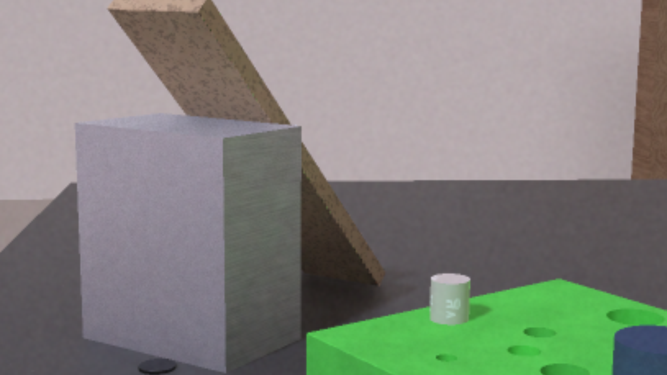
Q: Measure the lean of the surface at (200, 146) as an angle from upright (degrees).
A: 0
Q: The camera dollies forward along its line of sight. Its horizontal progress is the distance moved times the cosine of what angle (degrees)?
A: 10
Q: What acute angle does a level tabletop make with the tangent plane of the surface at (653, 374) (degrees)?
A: 90
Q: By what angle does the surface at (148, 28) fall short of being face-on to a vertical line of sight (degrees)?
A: 46
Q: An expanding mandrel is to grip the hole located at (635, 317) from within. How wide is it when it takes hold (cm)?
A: 3.0
